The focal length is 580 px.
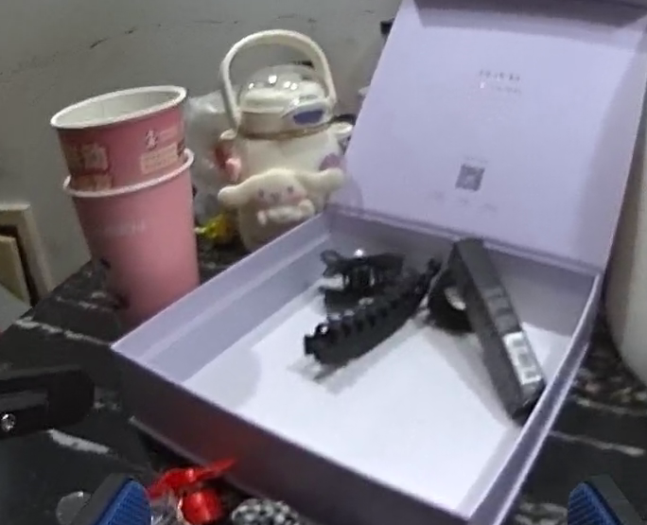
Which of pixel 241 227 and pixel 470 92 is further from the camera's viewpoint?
pixel 241 227

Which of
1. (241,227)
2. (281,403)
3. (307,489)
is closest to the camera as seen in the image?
(307,489)

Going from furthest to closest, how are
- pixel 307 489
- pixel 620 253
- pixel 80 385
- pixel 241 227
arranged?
1. pixel 241 227
2. pixel 620 253
3. pixel 307 489
4. pixel 80 385

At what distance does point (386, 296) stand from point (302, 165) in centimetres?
12.9

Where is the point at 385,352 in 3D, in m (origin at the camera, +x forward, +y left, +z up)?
(0.386, -0.041, -0.060)

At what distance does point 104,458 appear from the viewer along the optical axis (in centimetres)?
31.7

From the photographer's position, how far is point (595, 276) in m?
0.353

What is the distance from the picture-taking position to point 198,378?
37.5 cm

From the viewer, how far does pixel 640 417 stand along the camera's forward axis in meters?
0.313

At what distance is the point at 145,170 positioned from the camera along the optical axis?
32.9 cm

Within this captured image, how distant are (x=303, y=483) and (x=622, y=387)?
0.224 m

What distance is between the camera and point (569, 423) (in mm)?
317

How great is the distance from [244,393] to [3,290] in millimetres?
830

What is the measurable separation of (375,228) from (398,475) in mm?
210

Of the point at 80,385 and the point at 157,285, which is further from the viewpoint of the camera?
the point at 157,285

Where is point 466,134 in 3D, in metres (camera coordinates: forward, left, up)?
(0.424, -0.107, 0.098)

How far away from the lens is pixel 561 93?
39.4 cm

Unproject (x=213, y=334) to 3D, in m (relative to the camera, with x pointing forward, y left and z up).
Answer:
(0.387, 0.075, -0.048)

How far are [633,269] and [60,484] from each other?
0.389 metres

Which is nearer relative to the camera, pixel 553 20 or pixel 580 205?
pixel 580 205

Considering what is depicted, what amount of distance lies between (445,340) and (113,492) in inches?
12.53

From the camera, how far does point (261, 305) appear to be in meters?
0.423

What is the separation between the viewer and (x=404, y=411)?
33.4 centimetres
